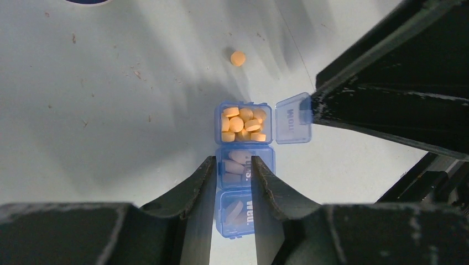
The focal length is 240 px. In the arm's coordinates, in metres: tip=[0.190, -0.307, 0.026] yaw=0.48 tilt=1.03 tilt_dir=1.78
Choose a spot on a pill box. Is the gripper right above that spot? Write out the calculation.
Pill box: pixel (233, 201)
Going straight down, the gripper lands at: (233, 163)
Offset right in the picture ≈ 0.001 m
Offset up in the picture ≈ -0.024 m
Picture right, in the arm's axes = (cos(yaw), sin(yaw)) = (cos(0.48), sin(0.48)) = (0.887, 0.462)
Picture up, in the arm's axes = (-sin(yaw), cos(yaw)) = (-0.462, 0.887)
Move = offset right × picture right + offset up × picture up = 0.001 × (0.887, 0.462) + (-0.024) × (-0.462, 0.887) = (0.012, -0.021) m
New position = tip + move = (0.190, -0.307) + (0.012, -0.021) = (0.202, -0.328) m
Length of the move = √(0.012² + (-0.021)²) = 0.024 m
Lined up (within 0.02 m)? 0.024 ≥ 0.02, so no
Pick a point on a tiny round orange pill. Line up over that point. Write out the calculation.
Tiny round orange pill: pixel (238, 56)
Going straight down, the gripper lands at: (233, 163)
Offset right in the picture ≈ 0.011 m
Offset up in the picture ≈ 0.077 m
Picture right, in the arm's axes = (cos(yaw), sin(yaw)) = (cos(0.48), sin(0.48)) = (0.887, 0.462)
Picture up, in the arm's axes = (-sin(yaw), cos(yaw)) = (-0.462, 0.887)
Move = offset right × picture right + offset up × picture up = 0.011 × (0.887, 0.462) + 0.077 × (-0.462, 0.887) = (-0.026, 0.073) m
New position = tip + move = (0.190, -0.307) + (-0.026, 0.073) = (0.164, -0.234) m
Length of the move = √((-0.026)² + 0.073²) = 0.077 m
Lined up already (within 0.02 m)? 0.077 ≥ 0.02, so no
